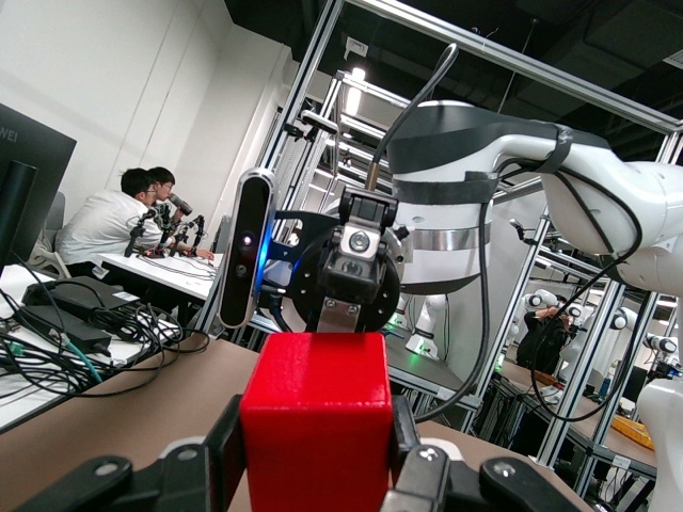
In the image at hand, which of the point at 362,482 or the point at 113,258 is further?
the point at 113,258

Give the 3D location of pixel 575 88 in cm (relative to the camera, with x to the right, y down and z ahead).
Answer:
(75.8, -56.7, 134.5)

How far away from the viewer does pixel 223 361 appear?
1.123 meters

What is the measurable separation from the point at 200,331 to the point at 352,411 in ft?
4.034

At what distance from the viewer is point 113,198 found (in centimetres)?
264.7

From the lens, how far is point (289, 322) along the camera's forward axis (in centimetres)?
30.2

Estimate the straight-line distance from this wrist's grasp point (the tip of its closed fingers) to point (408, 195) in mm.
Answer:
285

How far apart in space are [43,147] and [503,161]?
974 millimetres

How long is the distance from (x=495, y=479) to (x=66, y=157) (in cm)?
118.1

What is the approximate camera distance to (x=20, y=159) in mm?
846

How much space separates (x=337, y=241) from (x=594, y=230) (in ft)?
1.306

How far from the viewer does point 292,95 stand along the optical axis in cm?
131.7

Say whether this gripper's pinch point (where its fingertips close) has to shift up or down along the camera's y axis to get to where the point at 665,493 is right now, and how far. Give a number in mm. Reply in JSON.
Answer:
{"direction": "down", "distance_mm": 311}

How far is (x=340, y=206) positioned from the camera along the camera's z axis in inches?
8.12

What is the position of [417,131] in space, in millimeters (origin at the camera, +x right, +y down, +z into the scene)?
(70, -125, 399)

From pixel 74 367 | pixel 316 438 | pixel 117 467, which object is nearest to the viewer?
pixel 117 467

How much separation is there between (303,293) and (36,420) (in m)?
0.587

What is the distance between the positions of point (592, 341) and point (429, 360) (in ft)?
4.102

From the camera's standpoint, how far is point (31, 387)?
67.1 centimetres

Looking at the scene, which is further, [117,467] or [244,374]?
[244,374]

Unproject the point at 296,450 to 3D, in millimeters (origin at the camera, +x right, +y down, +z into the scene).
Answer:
(-15, 60, 130)

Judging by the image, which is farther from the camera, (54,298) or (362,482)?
(54,298)

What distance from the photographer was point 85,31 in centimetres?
295.2

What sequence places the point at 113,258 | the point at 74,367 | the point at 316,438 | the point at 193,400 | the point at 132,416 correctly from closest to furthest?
the point at 316,438 < the point at 132,416 < the point at 74,367 < the point at 193,400 < the point at 113,258

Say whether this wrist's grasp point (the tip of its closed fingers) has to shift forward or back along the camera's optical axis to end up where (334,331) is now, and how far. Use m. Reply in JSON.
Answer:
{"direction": "forward", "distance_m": 0.040}

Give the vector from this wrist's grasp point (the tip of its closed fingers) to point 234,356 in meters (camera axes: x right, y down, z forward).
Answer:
(-0.310, 0.217, 1.032)

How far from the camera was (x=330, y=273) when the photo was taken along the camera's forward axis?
17.3 cm
